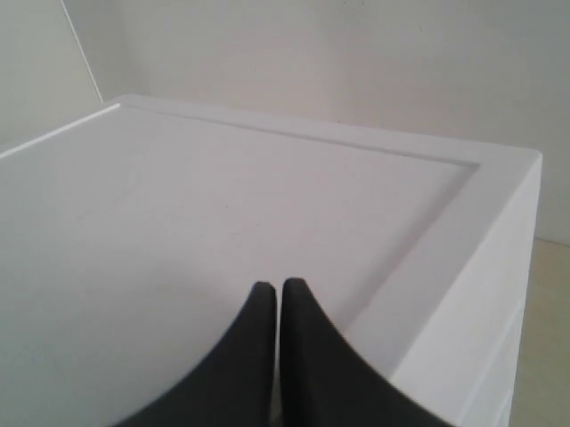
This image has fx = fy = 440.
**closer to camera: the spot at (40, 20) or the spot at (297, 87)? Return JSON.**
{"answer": "spot at (297, 87)"}

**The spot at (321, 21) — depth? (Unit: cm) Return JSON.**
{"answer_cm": 52.8}

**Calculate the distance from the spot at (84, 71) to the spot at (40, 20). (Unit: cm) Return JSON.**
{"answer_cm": 12.5}

